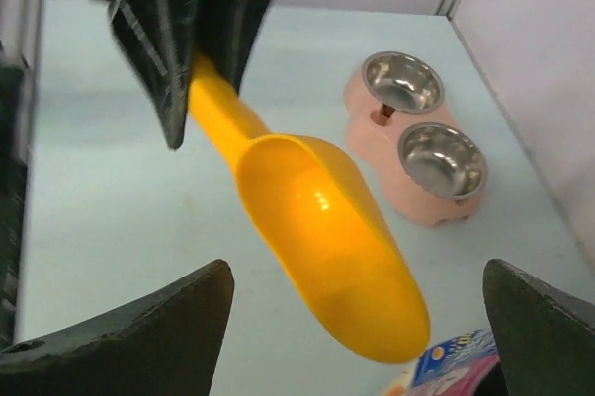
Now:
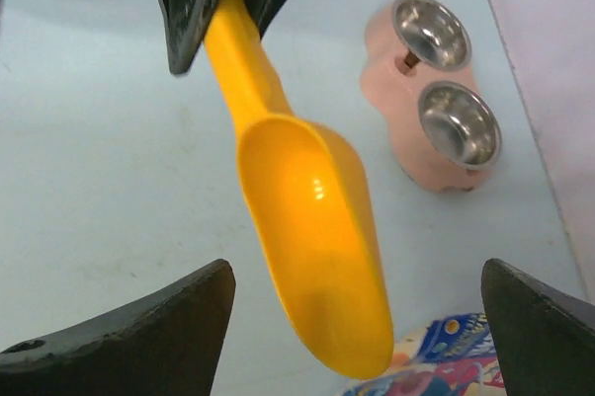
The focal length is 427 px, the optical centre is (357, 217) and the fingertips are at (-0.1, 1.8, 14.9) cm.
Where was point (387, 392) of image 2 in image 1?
out of view
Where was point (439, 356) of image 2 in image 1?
[422, 383]
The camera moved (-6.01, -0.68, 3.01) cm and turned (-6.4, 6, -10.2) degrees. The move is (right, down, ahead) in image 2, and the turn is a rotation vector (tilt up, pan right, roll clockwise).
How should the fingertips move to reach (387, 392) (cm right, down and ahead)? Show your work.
Same point in image 1: out of view, so can't triangulate
Depth: about 26.2 cm
Right of the camera = (x - centre x) * depth / focal length = (387 - 357) * 26.2 / 427 = 1.8 cm
Down from the camera = (y - centre y) * depth / focal length = (392 - 217) * 26.2 / 427 = 10.7 cm
Offset = (right, down, depth) - fingertips = (1.8, 10.7, 26.2) - (-0.1, 1.8, 14.9) = (1.9, 8.9, 11.3) cm
Between the fingers? no
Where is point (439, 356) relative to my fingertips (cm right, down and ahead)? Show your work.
Same point in image 1: (422, 383)
Lens distortion: small
Corrected for the turn = (422, 383) rotated by (6.4, -6, 10.2) degrees = (351, 334)
Parallax in x = 351 - 439 = -88 px
Pixels from centre = 351 - 357 = -6 px
Depth = (focal length * move right - pixels from centre * move ahead) / parallax = (427 * (-6.01) - (-6) * 3.01) / (-88) = (-2566.27 - (-18.06)) / (-88) = -2548.21 / (-88) = 29.0 cm
Right of the camera = (x - centre x) * depth / focal length = (439 - 357) * 29.0 / 427 = 5.6 cm
Down from the camera = (y - centre y) * depth / focal length = (356 - 217) * 29.0 / 427 = 9.4 cm
Offset = (right, down, depth) - fingertips = (5.6, 9.4, 29.0) - (-0.1, 1.8, 14.9) = (5.7, 7.6, 14.1) cm
Between the fingers? no
